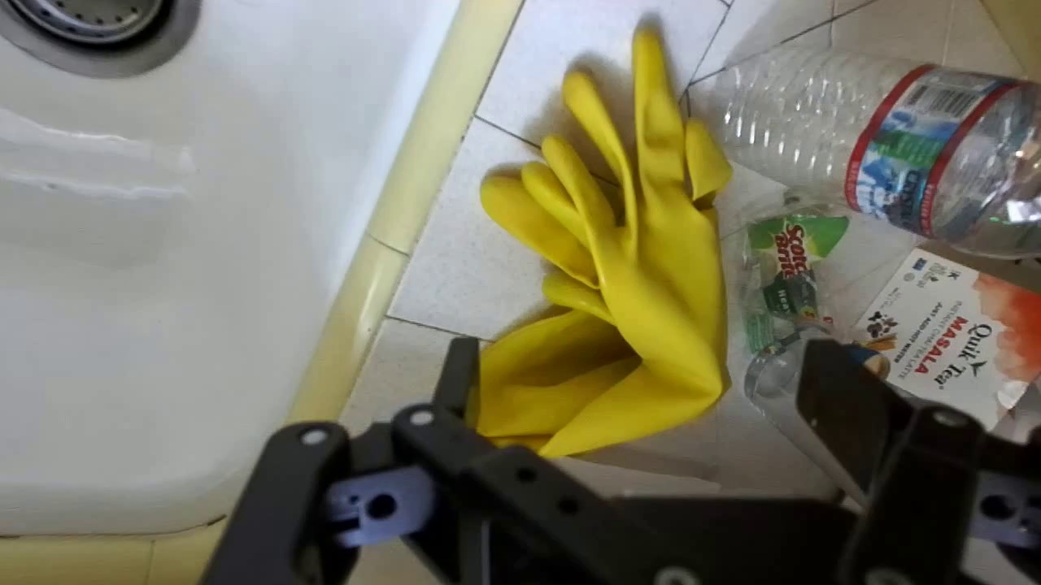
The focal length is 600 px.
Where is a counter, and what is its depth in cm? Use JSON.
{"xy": [455, 252], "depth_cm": 30.9}
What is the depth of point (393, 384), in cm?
32.9
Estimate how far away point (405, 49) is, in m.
0.28
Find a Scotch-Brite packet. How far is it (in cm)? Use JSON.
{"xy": [789, 268], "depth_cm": 41.0}
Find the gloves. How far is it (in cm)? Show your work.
Position in the image: (667, 292)
Edge pixels: (515, 239), (718, 241)
Apparent span = sqrt((718 - 515)^2 + (241 - 239)^2) = 203 px
True span: about 10.3 cm
Depth = focal length * true span / apparent span = 600 * 10.3 / 203 = 30.4 cm
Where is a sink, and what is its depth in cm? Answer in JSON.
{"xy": [220, 268], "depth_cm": 28.9}
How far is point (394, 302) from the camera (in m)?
0.31
